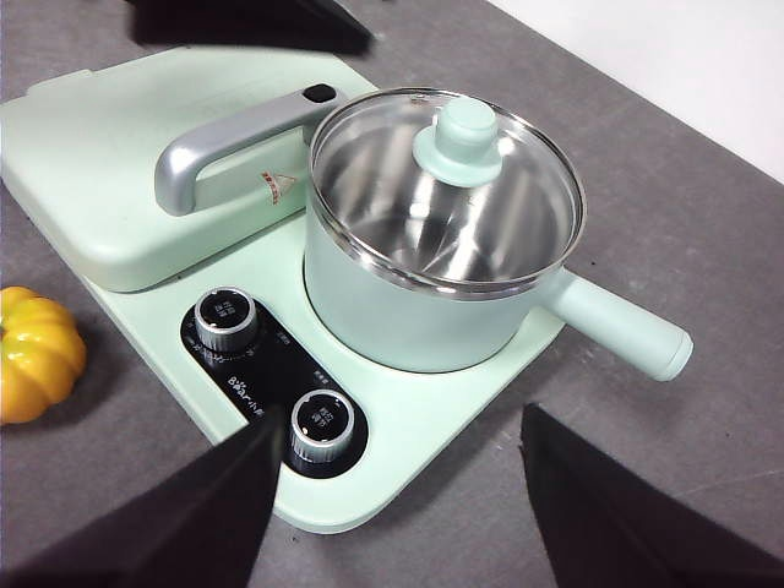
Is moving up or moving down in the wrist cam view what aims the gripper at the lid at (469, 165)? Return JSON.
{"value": "up"}
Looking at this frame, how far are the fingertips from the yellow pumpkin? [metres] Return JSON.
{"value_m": 0.276}
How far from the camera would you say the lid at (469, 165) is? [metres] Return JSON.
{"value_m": 0.284}
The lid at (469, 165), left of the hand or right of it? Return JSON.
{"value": "right"}
